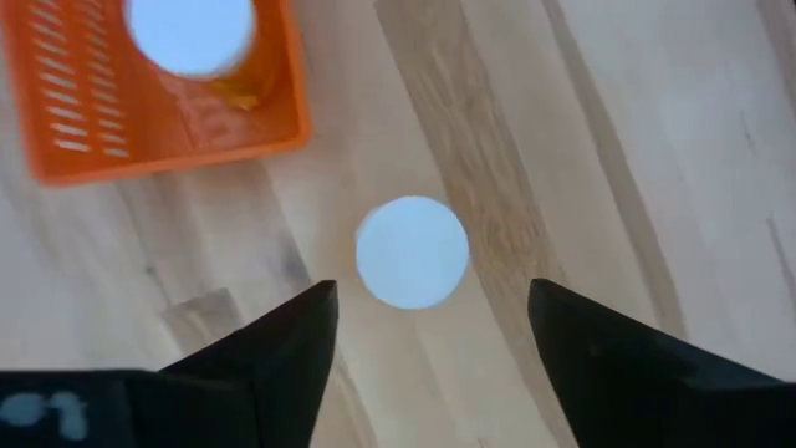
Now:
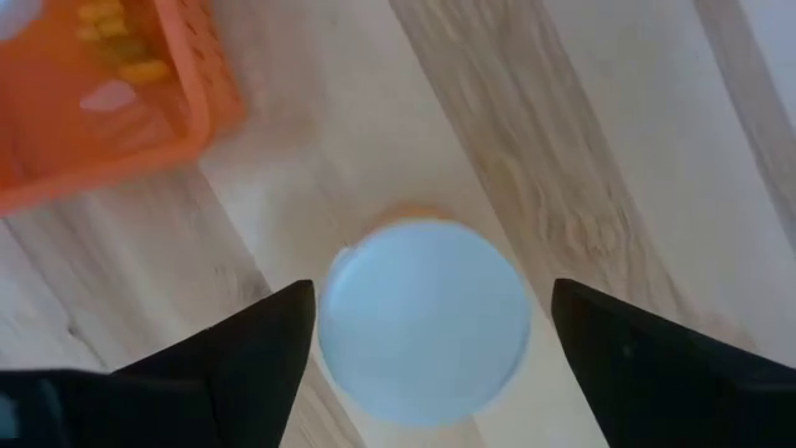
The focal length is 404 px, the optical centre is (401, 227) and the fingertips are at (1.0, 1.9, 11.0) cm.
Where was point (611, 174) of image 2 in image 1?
[529, 199]
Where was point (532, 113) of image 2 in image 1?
[482, 153]
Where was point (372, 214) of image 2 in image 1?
[377, 210]
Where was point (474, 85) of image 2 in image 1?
[449, 133]
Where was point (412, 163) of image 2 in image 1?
[405, 179]
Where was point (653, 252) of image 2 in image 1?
[553, 252]
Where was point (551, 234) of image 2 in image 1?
[490, 236]
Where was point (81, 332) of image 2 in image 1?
[156, 273]
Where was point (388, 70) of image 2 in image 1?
[396, 117]
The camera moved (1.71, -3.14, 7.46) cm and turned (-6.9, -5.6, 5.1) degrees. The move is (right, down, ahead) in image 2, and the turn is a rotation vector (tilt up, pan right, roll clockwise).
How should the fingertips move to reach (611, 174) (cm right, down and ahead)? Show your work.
In image 1: (529, 199)
Lens distortion: small
Without the rotation = (529, 199) rotated by (6.9, 5.6, -5.1) degrees = (571, 134)
Shift in x = 571 − 611 = -40 px
Pixels from centre = 571 − 401 = 170 px
Depth = (focal length × move right − pixels from centre × move ahead) / shift = (404 × 1.71 − 170 × 7.46) / (-40) = (690.84 − 1268.2) / (-40) = -577.36 / (-40) = 14.4 cm
Right of the camera = (x − centre x) × depth / focal length = (611 − 401) × 14.4 / 404 = 7.5 cm
Down from the camera = (y − centre y) × depth / focal length = (174 − 227) × 14.4 / 404 = -1.9 cm
Offset = (right, down, depth) − fingertips = (7.5, -1.9, 14.4) − (1.0, 1.9, 11.0) = (6.5, -3.8, 3.4) cm
Between the fingers? no
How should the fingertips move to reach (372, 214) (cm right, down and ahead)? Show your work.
In image 1: (377, 210)
Lens distortion: small
Without the rotation = (377, 210) rotated by (6.9, 5.6, -5.1) degrees = (413, 161)
Shift in y = 161 − 214 = -53 px
Pixels from centre = 161 − 227 = -66 px
Depth = (focal length × move down − pixels from centre × move ahead) / shift = (404 × (-3.14) − (-66) × 7.46) / (-53) = (-1268.56 − (-492.36)) / (-53) = -776.2 / (-53) = 14.6 cm
Right of the camera = (x − centre x) × depth / focal length = (372 − 401) × 14.6 / 404 = -1.0 cm
Down from the camera = (y − centre y) × depth / focal length = (214 − 227) × 14.6 / 404 = -0.5 cm
Offset = (right, down, depth) − fingertips = (-1.0, -0.5, 14.6) − (1.0, 1.9, 11.0) = (-2.0, -2.4, 3.6) cm
Between the fingers? no
